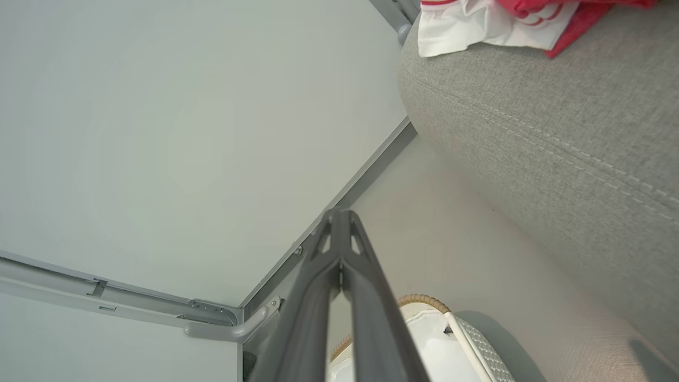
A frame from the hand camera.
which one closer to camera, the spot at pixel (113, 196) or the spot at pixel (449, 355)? spot at pixel (449, 355)
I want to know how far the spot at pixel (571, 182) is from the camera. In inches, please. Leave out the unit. 6.8
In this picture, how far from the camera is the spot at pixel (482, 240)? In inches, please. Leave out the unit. 20.8
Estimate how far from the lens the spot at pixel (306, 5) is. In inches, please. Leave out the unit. 22.0
